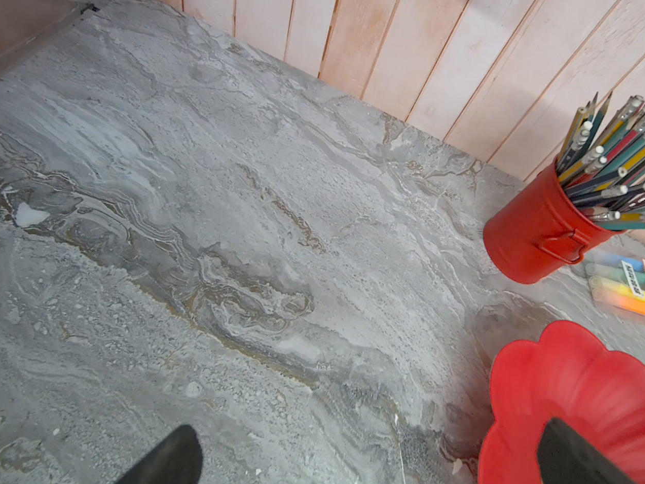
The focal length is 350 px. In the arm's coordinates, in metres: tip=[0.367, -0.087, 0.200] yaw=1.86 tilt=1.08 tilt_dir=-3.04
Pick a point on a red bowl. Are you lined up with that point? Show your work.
Red bowl: pixel (561, 377)
Going straight down, the gripper lands at: (274, 473)
Error right in the image ≈ 0.270 m
Error up in the image ≈ 0.077 m
Image right, in the arm's axes = (cos(yaw), sin(yaw)) = (cos(1.86), sin(1.86)) = (-0.285, 0.958)
Image up, in the arm's axes = (-sin(yaw), cos(yaw)) = (-0.958, -0.285)
Move = error right · image right + error up · image up = 0.270 · (-0.285, 0.958) + 0.077 · (-0.958, -0.285) = (-0.151, 0.237) m
New position = tip + move = (0.367, -0.087) + (-0.151, 0.237) = (0.216, 0.150) m
Distance to move = √((-0.151)² + 0.237²) = 0.281 m
Lined up (within 0.02 m)? 0.281 ≥ 0.02, so no
